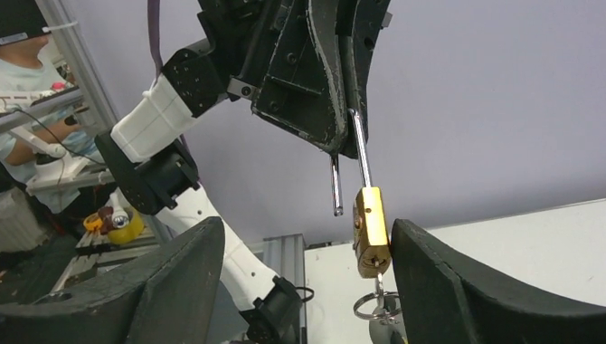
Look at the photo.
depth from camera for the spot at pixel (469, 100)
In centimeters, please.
73.9
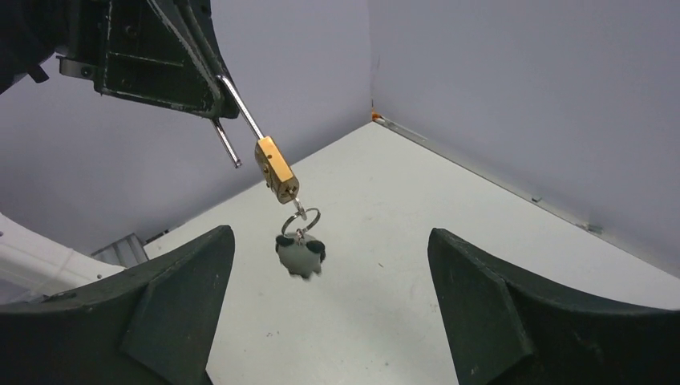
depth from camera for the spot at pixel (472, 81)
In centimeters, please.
76.4
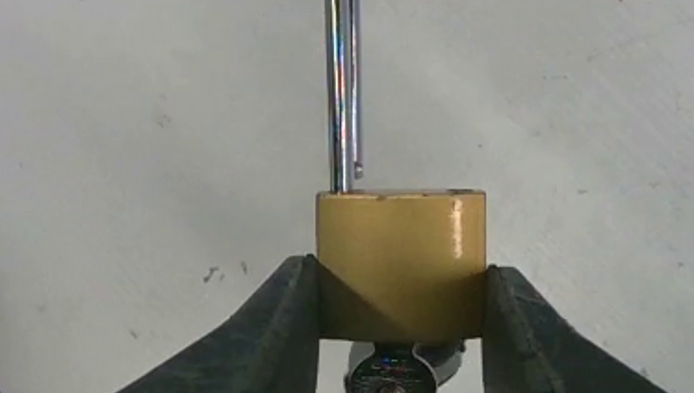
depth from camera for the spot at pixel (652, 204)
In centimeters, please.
36.0
